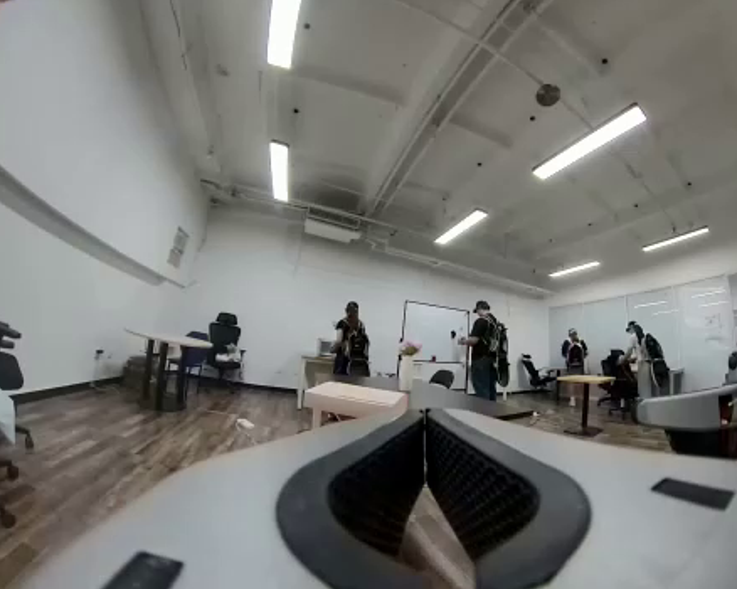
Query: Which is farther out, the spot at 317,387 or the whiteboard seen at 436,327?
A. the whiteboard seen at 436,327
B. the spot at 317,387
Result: A
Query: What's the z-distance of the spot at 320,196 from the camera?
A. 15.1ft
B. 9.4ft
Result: A
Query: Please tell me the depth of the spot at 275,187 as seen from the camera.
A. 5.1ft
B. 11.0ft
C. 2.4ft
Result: B
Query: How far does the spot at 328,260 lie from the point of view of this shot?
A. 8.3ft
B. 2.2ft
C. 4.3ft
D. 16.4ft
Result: D
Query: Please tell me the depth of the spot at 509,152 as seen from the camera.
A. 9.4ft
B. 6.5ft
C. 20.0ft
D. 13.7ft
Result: A
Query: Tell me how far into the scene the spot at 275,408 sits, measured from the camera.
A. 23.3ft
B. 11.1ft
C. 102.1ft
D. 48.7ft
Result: B
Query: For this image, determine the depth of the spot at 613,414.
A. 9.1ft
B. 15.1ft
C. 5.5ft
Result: A
